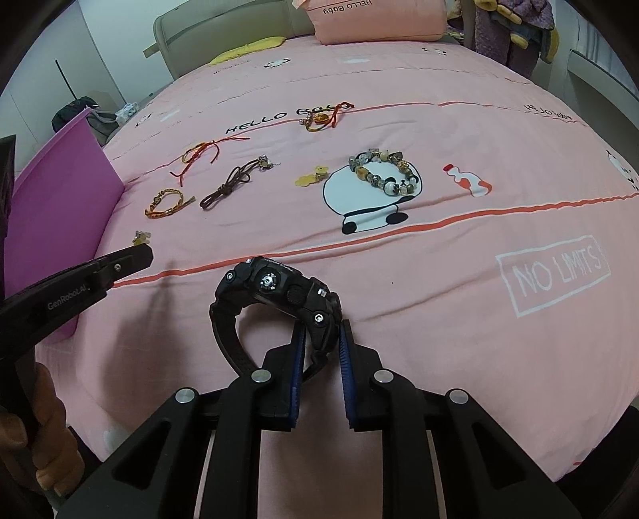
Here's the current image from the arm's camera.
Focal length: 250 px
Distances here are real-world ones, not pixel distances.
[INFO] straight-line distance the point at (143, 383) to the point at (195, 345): 0.061 m
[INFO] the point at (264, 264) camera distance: 0.109 m
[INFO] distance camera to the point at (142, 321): 0.165 m
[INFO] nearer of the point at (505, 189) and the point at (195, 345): the point at (195, 345)
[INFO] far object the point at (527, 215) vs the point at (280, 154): the point at (280, 154)
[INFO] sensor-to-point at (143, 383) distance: 0.137 m
